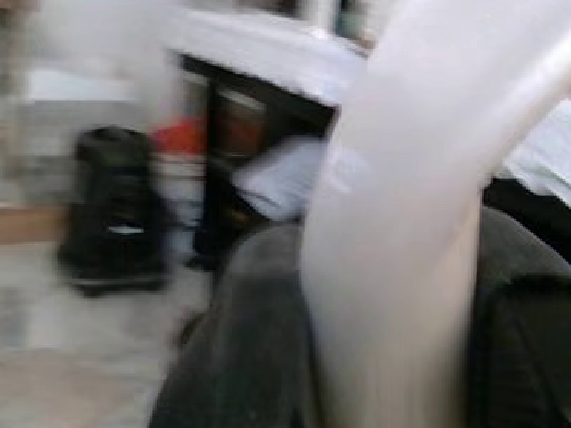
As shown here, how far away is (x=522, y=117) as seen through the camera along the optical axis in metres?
0.060

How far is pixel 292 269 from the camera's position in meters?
0.070

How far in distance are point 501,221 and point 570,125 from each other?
2.424 feet

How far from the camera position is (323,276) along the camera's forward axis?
0.070 m

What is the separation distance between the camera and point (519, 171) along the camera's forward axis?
0.797 m

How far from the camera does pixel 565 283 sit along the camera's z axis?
6.8 centimetres

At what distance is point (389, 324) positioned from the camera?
0.067 m

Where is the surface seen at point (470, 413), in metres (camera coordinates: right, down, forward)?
(0.023, 0.024, 0.075)

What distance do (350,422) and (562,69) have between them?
1.78 inches

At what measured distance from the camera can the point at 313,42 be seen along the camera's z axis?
110.3 centimetres

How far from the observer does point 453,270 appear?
65 mm

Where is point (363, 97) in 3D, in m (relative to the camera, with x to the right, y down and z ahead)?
(0.009, -0.013, 0.068)

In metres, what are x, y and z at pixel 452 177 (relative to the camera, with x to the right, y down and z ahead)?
(0.017, -0.004, 0.061)

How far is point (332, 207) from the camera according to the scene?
0.224 feet
